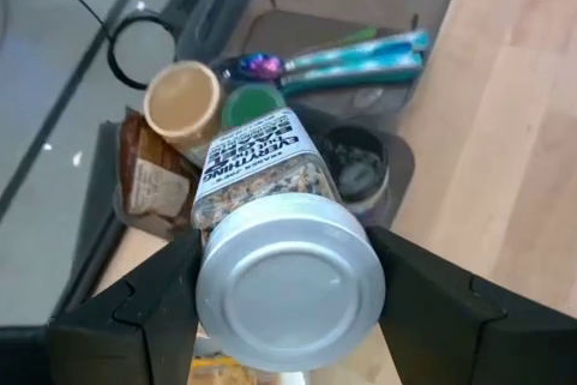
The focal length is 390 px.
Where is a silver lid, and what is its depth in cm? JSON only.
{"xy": [292, 283], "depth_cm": 8.2}
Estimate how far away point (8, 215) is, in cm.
150.1
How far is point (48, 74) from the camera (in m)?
1.703
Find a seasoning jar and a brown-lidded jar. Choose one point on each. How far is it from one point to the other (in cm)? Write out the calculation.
Seasoning jar: at (265, 212), depth ≈ 8.2 cm
Brown-lidded jar: at (181, 100), depth ≈ 28.1 cm
Gap in the image plane ≈ 7.9 cm
Depth gap = 28.1 - 8.2 = 19.9 cm
Total distance = √(gap in the image plane² + depth gap²) = √(7.9² + 19.9²) = 21.4 cm
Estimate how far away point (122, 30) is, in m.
1.658
